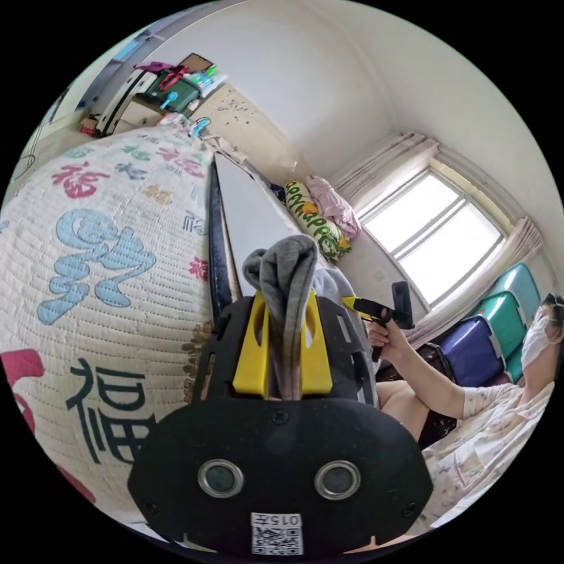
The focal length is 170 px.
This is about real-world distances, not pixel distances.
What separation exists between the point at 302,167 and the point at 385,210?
1402 mm

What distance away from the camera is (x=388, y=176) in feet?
5.602

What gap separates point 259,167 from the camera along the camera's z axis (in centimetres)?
188.6

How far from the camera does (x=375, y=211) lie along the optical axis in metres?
2.103

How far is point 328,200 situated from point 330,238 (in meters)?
0.430

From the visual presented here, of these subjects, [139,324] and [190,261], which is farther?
[190,261]

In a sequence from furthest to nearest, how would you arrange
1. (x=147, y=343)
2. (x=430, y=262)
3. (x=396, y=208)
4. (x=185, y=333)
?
(x=396, y=208) → (x=430, y=262) → (x=185, y=333) → (x=147, y=343)

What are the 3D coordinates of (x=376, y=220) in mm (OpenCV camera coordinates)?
(1377, -1007, 2130)

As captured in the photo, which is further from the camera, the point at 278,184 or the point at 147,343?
the point at 278,184

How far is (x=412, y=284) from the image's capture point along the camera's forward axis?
1482mm

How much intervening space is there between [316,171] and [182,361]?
9.598 feet

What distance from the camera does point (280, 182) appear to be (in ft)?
7.132

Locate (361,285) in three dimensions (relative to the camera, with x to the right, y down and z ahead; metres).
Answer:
(0.900, -0.027, 1.833)

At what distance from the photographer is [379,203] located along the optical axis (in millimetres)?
2046

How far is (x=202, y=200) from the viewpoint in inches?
16.21

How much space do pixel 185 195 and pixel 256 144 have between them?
6.747ft

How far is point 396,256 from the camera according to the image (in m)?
1.822

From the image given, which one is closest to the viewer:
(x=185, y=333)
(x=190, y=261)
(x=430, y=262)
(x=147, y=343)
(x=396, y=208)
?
(x=147, y=343)

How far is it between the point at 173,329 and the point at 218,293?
0.339ft

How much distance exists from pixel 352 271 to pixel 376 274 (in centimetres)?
29.8

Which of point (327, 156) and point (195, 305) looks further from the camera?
point (327, 156)

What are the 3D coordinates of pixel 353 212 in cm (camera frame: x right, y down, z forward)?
(79.3, -86.6, 170.2)

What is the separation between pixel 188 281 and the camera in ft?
0.782
